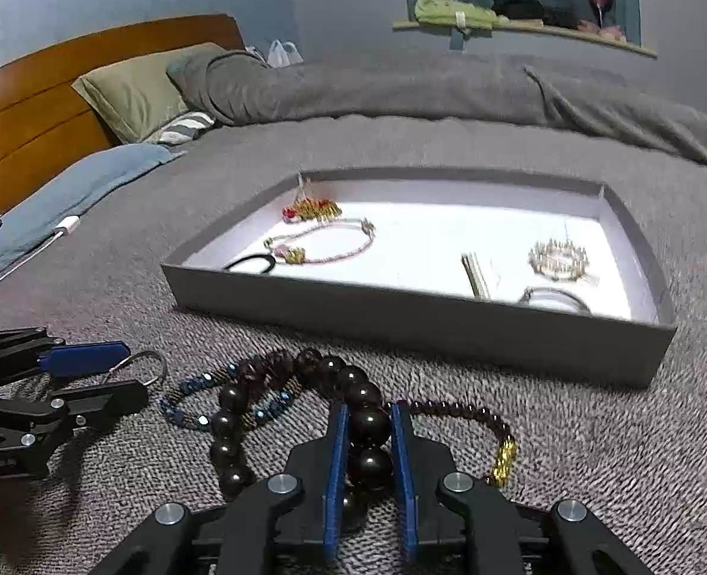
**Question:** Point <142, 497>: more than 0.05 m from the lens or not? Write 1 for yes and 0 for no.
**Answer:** 1

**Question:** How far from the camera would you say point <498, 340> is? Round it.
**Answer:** 0.15 m

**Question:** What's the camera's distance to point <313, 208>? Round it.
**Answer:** 0.34 m

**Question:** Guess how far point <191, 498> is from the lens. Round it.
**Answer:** 0.11 m

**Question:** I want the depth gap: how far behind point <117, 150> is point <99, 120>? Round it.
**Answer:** 0.22 m

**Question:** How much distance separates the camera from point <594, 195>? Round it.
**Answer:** 0.25 m

